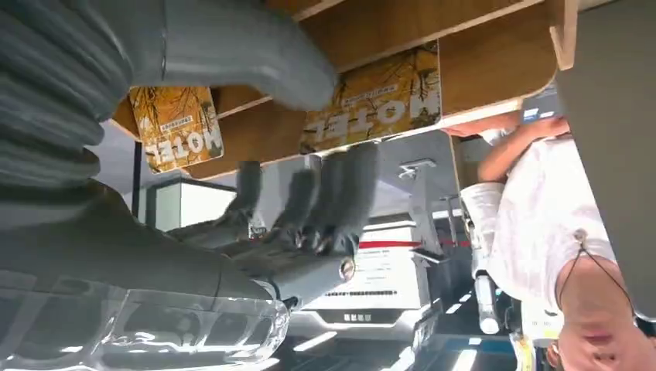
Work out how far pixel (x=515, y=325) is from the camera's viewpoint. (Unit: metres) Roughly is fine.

approx. 1.64 metres

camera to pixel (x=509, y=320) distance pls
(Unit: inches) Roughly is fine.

approx. 66 inches

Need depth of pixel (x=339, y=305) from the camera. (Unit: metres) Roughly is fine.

approx. 6.91 metres

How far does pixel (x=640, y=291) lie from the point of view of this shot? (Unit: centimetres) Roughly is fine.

approx. 18 centimetres

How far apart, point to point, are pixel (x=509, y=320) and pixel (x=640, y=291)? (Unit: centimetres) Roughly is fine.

approx. 178 centimetres

